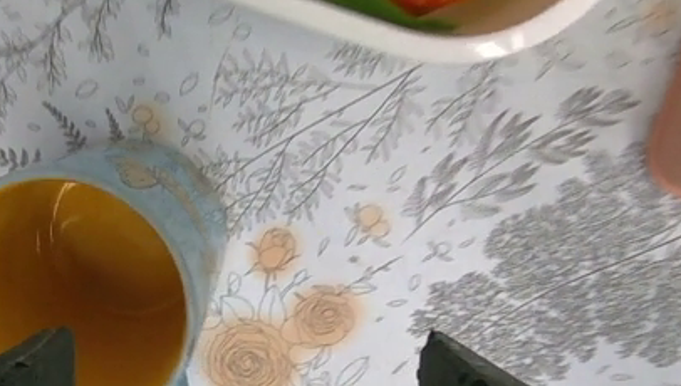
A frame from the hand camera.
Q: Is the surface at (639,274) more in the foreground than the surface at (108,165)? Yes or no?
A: no
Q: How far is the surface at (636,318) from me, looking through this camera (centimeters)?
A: 34.5 centimeters
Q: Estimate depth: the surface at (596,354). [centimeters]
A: 34.6 centimeters
